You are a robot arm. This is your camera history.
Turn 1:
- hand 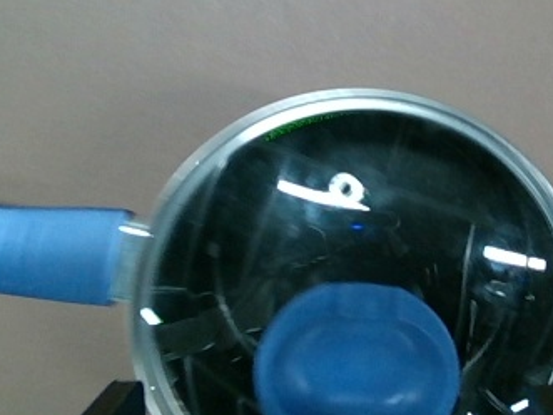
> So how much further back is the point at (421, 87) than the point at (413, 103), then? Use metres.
approximately 0.097 meters
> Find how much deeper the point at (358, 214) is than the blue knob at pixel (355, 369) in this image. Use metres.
approximately 0.032 meters
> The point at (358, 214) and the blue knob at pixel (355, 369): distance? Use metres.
approximately 0.054 meters
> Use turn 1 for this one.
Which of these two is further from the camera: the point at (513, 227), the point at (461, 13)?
the point at (461, 13)
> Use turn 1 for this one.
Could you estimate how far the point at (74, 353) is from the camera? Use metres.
approximately 0.357 meters
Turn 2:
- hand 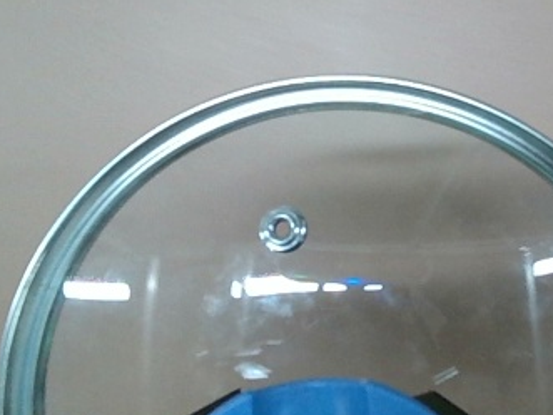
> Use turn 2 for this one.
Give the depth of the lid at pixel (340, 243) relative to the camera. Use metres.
approximately 0.349 meters
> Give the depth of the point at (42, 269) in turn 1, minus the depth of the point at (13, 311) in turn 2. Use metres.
0.066 meters
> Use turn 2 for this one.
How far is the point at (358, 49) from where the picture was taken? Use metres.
approximately 0.331 meters
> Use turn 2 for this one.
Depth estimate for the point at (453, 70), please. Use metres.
approximately 0.324 meters
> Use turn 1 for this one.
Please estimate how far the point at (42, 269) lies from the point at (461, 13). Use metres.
approximately 0.216 meters
